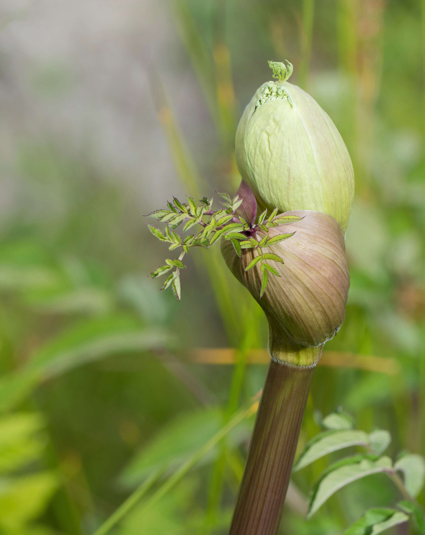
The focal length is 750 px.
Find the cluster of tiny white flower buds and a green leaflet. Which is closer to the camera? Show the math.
Cluster of tiny white flower buds: at (272, 93), depth ≈ 28.1 cm
Green leaflet: at (345, 476), depth ≈ 35.3 cm
Depths: 28.1 < 35.3
Answer: cluster of tiny white flower buds
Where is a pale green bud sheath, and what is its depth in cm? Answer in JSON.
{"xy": [293, 152], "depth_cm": 27.6}
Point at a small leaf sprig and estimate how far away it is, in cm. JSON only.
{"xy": [218, 230], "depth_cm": 27.0}
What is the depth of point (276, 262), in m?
0.272
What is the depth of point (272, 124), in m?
0.276
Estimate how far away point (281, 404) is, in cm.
29.3
